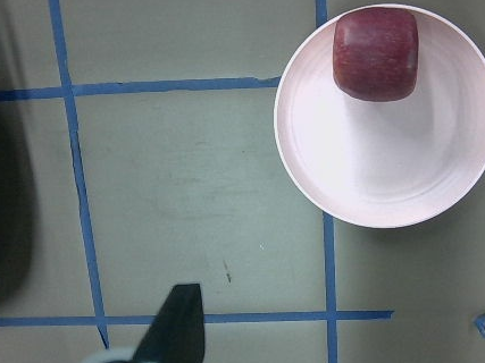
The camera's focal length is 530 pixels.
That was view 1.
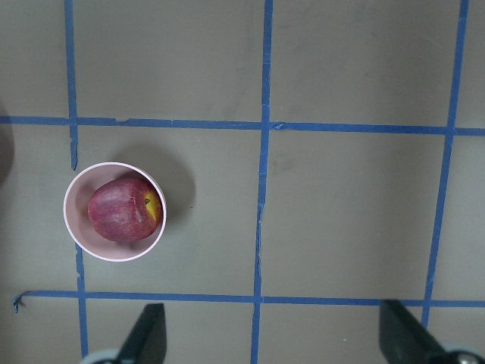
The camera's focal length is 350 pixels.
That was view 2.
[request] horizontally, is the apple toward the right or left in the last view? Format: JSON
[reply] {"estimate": "left"}
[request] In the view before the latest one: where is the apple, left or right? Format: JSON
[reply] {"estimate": "right"}
